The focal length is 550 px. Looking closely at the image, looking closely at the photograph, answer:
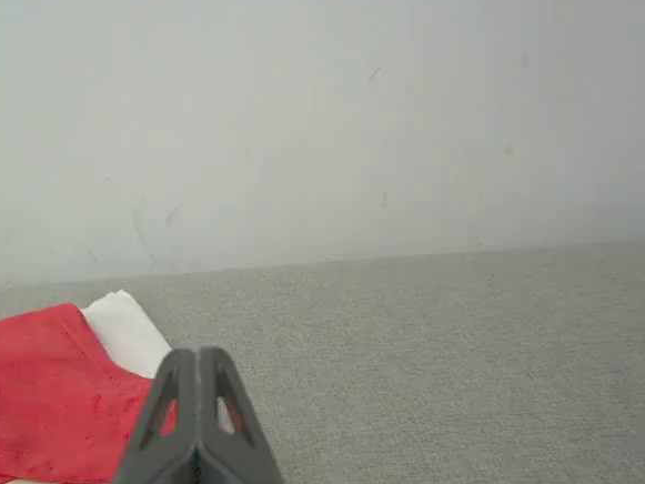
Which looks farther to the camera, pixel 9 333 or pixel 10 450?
pixel 9 333

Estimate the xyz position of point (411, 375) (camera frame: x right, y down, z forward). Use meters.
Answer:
(0.050, 0.078, 0.331)

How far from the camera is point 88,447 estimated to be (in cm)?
22.9

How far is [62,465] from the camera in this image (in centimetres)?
21.5

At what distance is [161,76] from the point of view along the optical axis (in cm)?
50.3

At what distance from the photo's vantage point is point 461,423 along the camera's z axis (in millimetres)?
298

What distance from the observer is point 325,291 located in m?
0.424

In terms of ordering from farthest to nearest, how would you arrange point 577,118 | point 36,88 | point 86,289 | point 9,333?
point 577,118, point 36,88, point 86,289, point 9,333

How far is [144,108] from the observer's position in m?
0.513

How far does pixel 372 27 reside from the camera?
53.1cm

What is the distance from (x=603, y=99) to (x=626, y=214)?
0.152 metres

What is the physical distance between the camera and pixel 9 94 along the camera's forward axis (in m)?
0.476

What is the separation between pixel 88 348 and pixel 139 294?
104 mm

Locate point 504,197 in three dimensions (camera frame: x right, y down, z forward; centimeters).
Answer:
(19.3, -4.7, 65.2)

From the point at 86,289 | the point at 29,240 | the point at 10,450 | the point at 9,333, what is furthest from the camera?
the point at 29,240

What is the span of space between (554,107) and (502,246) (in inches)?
6.29

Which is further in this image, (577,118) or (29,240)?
(577,118)

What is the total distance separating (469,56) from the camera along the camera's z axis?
0.566m

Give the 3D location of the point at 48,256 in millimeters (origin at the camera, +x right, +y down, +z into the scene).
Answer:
(-298, 15, 560)

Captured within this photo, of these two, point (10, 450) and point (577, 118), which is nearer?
point (10, 450)

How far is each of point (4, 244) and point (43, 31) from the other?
0.225 metres

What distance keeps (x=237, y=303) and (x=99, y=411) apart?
15.9cm

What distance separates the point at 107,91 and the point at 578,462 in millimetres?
460
